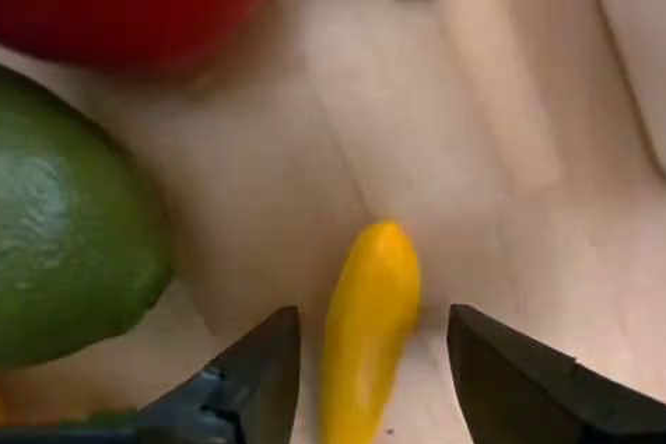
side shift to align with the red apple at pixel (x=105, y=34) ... 0.045 m to the left
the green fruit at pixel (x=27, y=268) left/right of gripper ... left
